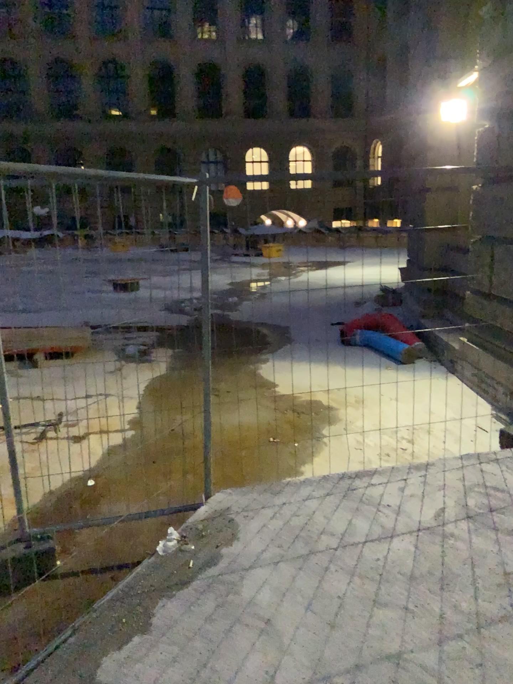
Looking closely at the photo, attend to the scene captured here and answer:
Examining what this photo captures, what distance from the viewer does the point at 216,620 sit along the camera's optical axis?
86.7 inches

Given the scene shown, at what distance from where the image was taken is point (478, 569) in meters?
2.37

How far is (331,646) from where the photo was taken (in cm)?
205

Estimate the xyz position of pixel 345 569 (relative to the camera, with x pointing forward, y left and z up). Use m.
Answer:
(2.44, -0.38, -1.01)

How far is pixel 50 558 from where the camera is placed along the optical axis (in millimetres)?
2877

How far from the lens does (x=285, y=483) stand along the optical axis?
3.21m

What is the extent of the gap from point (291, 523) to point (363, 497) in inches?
17.8

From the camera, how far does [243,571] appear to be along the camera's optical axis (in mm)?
2465

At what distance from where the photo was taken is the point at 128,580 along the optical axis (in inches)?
97.0

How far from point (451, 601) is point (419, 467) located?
1.12m

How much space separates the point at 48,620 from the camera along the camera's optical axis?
2416 mm

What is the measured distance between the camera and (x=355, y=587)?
91.3 inches

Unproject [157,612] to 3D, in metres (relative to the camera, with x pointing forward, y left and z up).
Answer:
(2.26, 0.39, -1.10)

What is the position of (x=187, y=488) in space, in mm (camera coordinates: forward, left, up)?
(3133, 377, -852)
